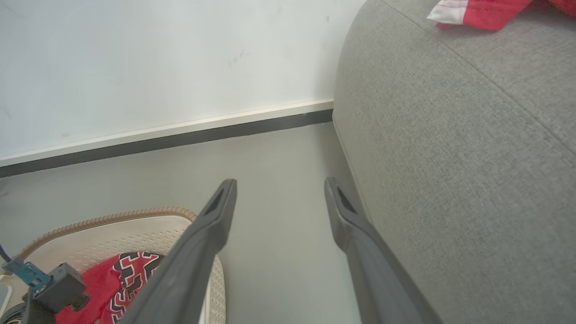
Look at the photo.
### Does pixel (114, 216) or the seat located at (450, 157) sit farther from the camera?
pixel (114, 216)

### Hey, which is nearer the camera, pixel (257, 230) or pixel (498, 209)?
pixel (498, 209)

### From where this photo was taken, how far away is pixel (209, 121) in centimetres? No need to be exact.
56 centimeters

